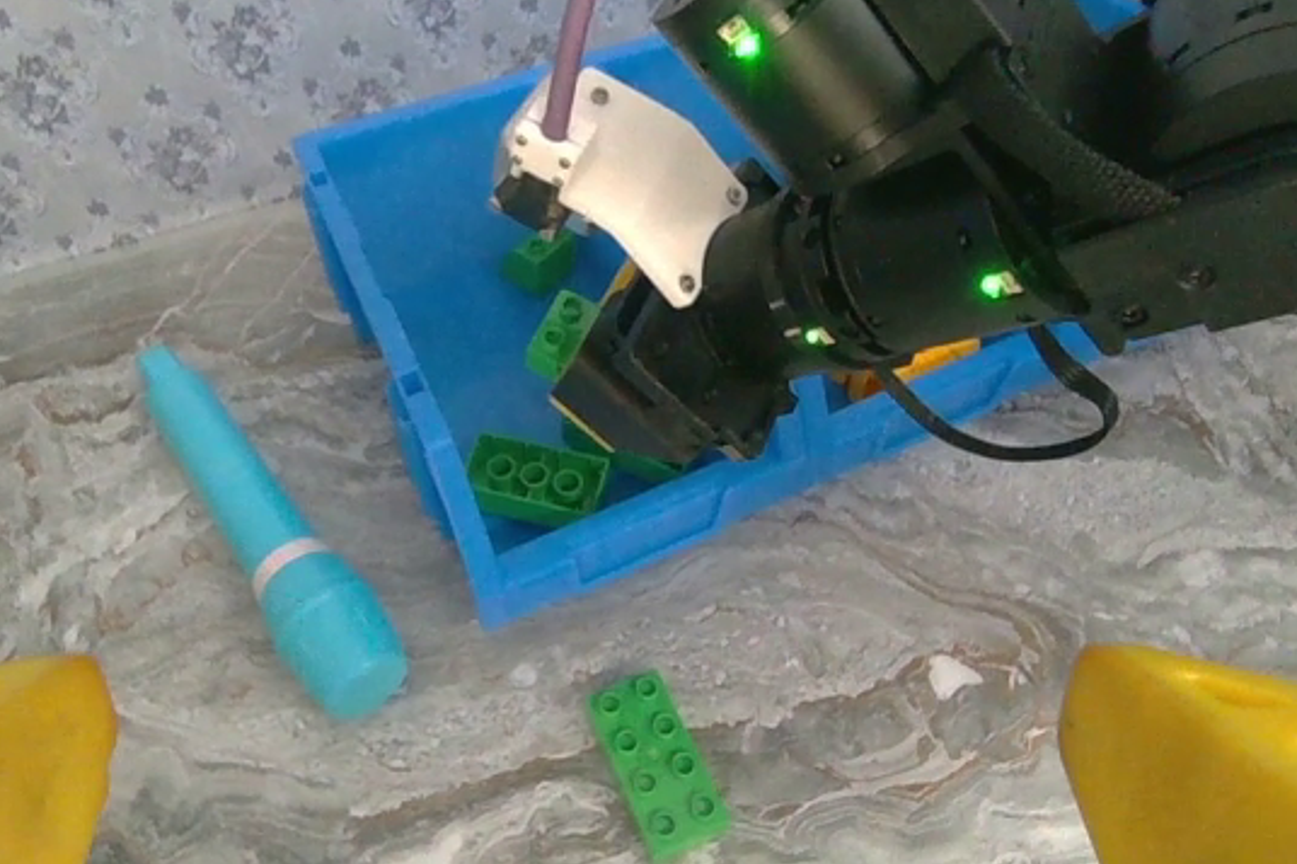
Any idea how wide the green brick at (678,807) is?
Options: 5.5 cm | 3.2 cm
3.2 cm
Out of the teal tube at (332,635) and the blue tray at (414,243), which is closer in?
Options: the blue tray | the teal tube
the teal tube
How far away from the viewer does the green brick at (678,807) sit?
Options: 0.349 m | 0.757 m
0.349 m
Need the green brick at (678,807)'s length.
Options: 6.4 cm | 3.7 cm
6.4 cm
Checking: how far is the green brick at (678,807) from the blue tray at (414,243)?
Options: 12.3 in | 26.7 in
12.3 in
